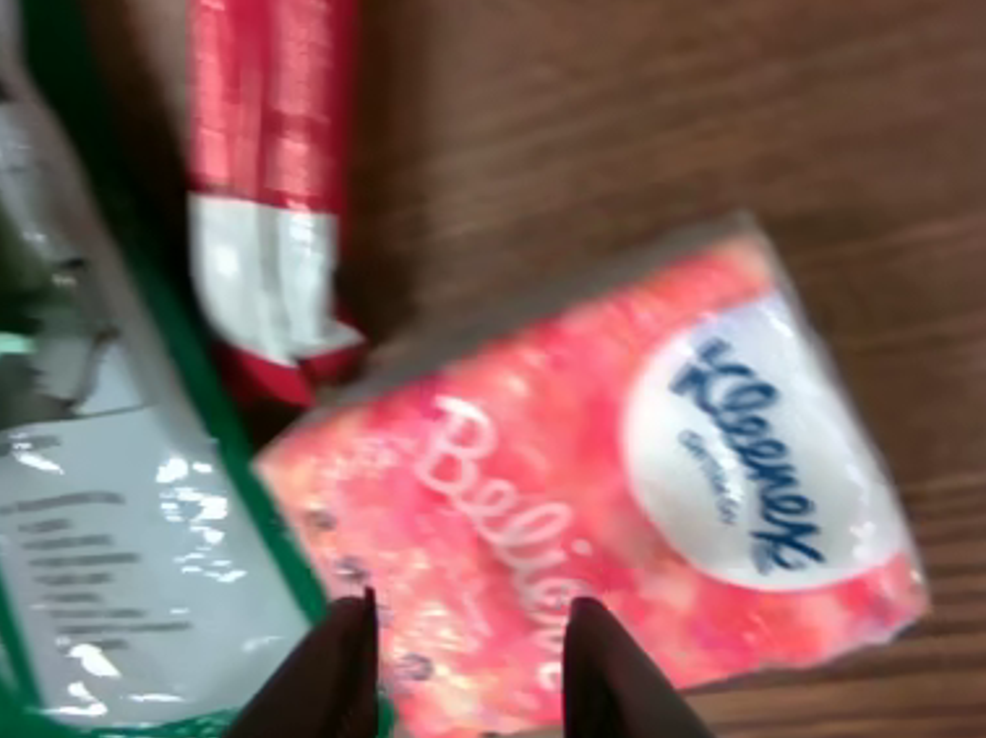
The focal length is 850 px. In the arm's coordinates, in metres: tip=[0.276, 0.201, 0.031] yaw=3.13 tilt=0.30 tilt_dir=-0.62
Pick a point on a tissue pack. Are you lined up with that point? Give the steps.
Tissue pack: at (635, 515)
Where the gripper would land: (499, 562)
Error right in the picture ≈ 0.017 m
Error up in the picture ≈ 0.009 m
Picture right, in the arm's axes = (cos(yaw), sin(yaw)) = (cos(3.13), sin(3.13)) = (-1.000, 0.012)
Picture up, in the arm's axes = (-sin(yaw), cos(yaw)) = (-0.012, -1.000)
Move = error right × picture right + error up × picture up = 0.017 × (-1.000, 0.012) + 0.009 × (-0.012, -1.000) = (-0.017, -0.009) m
Target = tip + move = (0.276, 0.201) + (-0.017, -0.009) = (0.259, 0.192) m
Distance to move = √((-0.017)² + (-0.009)²) = 0.019 m
Lined up (within 0.02 m)? 0.019 < 0.02, so yes
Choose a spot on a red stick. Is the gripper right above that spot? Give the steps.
Red stick: at (272, 97)
Where the gripper would land: (499, 562)
Error right in the picture ≈ -0.036 m
Error up in the picture ≈ 0.059 m
Picture right, in the arm's axes = (cos(yaw), sin(yaw)) = (cos(3.13), sin(3.13)) = (-1.000, 0.012)
Picture up, in the arm's axes = (-sin(yaw), cos(yaw)) = (-0.012, -1.000)
Move = error right × picture right + error up × picture up = -0.036 × (-1.000, 0.012) + 0.059 × (-0.012, -1.000) = (0.035, -0.059) m
Target = tip + move = (0.276, 0.201) + (0.035, -0.059) = (0.311, 0.142) m
Distance to move = √(0.035² + (-0.059)²) = 0.069 m
Lined up (within 0.02 m)? 0.069 ≥ 0.02, so no
